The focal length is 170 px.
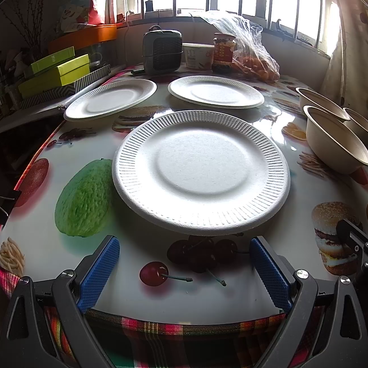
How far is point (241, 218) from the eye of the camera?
0.392ft

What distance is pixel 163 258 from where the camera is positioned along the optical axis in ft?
0.363

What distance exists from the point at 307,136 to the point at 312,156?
30 mm

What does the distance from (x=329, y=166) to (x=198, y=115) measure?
18.9 centimetres

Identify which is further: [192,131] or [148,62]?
[148,62]

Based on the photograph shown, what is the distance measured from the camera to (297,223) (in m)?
0.126

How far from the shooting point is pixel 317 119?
0.205m

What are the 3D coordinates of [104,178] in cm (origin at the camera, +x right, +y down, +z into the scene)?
(-7.8, -0.6, 15.9)

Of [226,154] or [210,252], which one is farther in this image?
[226,154]

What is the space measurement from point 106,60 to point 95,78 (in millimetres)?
216

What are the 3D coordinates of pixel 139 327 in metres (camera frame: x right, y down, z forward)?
(-0.028, 0.090, 0.080)

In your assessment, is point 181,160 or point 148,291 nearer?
point 148,291

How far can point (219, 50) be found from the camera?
39.4 cm

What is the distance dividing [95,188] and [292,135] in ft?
0.874

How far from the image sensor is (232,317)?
3.28 inches

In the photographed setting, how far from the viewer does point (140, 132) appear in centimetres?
19.3

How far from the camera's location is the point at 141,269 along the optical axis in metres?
0.105
